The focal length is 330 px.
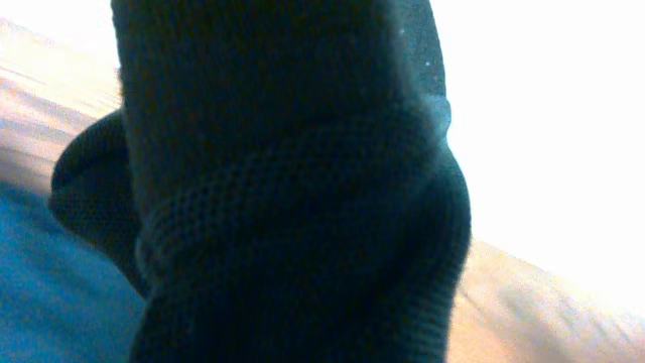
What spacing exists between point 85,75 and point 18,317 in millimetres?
275

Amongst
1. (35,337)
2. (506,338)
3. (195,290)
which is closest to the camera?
(195,290)

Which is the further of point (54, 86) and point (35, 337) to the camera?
point (54, 86)

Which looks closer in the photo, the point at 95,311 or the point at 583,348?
the point at 95,311

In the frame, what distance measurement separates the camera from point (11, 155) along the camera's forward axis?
27.4 centimetres

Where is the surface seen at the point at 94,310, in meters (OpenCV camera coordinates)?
(-0.146, 0.081, 0.205)

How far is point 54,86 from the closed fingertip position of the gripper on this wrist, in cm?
38.9

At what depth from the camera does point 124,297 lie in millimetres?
219

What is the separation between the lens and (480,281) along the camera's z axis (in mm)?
498

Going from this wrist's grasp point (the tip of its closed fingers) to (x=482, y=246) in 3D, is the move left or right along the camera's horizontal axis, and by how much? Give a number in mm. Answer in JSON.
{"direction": "right", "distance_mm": 261}

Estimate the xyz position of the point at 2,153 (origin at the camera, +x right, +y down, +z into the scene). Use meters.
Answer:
(-0.272, -0.024, 0.273)

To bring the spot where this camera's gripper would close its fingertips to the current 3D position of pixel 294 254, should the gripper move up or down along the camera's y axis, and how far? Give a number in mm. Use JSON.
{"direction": "up", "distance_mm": 21}

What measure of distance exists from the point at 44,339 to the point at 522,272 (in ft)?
2.07

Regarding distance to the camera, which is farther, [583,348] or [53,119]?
[583,348]

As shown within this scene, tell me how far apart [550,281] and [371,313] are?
2.240 feet

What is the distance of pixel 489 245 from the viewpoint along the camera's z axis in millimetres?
539

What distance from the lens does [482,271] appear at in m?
0.51

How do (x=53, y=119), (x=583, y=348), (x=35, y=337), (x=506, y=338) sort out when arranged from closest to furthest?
1. (x=35, y=337)
2. (x=53, y=119)
3. (x=506, y=338)
4. (x=583, y=348)

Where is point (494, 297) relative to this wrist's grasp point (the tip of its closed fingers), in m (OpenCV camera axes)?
(0.259, 0.143, 0.401)

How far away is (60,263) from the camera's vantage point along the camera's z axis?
218mm

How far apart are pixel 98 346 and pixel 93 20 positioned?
1.080 feet

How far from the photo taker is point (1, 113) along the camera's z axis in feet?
0.98

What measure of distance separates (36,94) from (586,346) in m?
0.84

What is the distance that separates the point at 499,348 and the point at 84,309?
0.49 metres

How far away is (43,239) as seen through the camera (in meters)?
0.23

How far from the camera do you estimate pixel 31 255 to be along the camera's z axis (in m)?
0.21

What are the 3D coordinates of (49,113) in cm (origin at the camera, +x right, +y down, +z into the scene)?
(-27.0, -6.7, 31.7)
